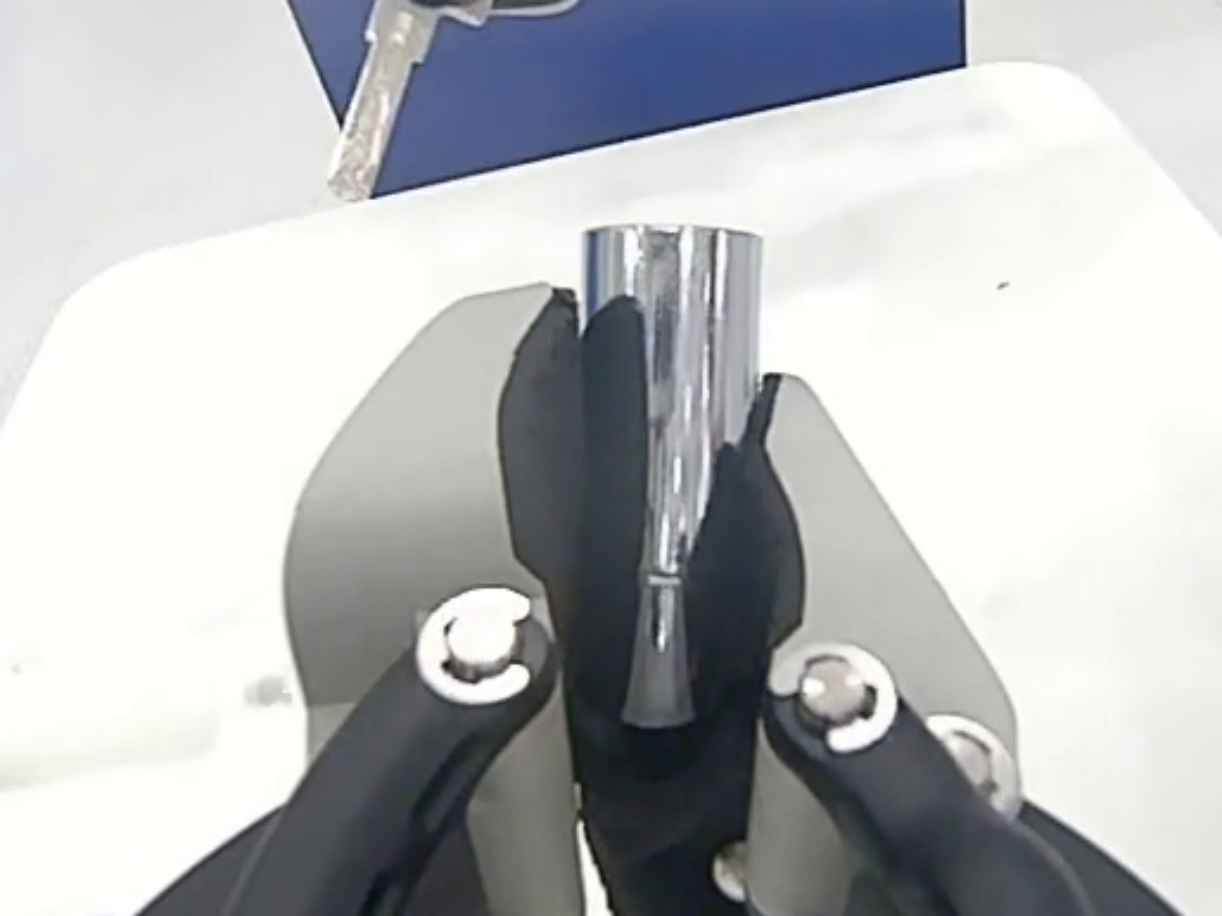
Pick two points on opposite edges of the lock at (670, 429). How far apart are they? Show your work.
Physical size: about 5.1 cm
Endpoints: (670, 226), (670, 727)
Apparent size = 727 - 226 = 501 px
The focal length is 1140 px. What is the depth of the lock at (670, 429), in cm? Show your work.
Depth = focal length * physical size / apparent size = 1140 * 5.1 / 501 = 11.6 cm
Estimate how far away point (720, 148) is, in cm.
64.9
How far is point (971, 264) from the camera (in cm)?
52.8
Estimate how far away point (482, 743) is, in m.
0.080
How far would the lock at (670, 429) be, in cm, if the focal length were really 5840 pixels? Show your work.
Depth = focal length * physical size / apparent size = 5840 * 5.1 / 501 = 59.4 cm
